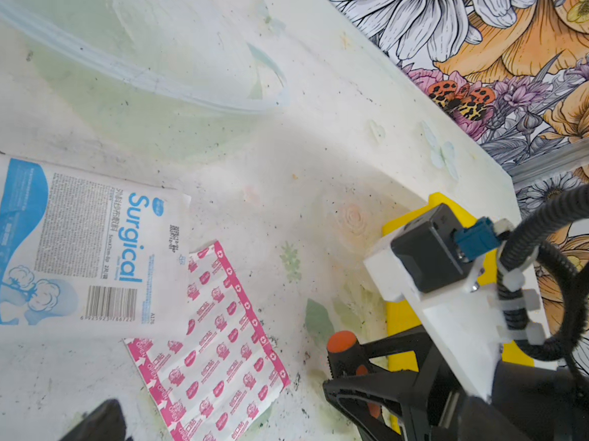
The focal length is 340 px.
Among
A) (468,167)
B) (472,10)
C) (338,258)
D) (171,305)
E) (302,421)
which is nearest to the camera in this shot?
(171,305)

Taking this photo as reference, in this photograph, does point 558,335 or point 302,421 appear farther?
point 302,421

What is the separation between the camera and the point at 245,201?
11.51 inches

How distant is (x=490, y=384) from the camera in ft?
0.571

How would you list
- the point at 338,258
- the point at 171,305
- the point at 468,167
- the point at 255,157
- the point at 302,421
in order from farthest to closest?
the point at 468,167
the point at 338,258
the point at 255,157
the point at 302,421
the point at 171,305

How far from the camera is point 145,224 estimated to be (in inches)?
8.92

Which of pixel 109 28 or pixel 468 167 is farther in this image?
pixel 468 167

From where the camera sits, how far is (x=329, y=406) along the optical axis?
282 mm

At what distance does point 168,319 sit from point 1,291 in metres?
0.083

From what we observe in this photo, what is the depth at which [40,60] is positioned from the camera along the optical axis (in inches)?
8.79

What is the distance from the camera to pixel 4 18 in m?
0.217

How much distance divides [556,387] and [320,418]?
0.554ft

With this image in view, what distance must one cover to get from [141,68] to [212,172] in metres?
0.091

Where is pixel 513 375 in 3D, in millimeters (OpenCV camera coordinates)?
(113, 75, 176)

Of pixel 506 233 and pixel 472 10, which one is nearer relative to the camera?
pixel 506 233

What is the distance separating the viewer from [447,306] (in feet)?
0.561

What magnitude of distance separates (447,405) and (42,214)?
238 mm

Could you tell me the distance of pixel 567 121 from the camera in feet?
2.389

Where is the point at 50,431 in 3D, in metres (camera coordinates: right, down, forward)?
(-0.122, 0.099, 0.170)

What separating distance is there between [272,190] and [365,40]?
14.00 inches

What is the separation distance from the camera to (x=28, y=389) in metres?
0.169

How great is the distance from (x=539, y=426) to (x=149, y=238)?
233mm

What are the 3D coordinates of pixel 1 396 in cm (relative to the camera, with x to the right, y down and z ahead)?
(-14.0, 7.9, 16.3)
